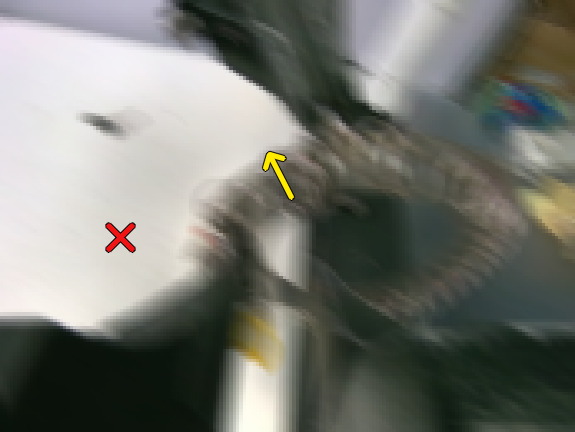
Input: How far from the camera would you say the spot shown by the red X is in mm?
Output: 480
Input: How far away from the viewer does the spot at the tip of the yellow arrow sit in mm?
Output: 605
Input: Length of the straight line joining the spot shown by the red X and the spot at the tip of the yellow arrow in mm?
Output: 270
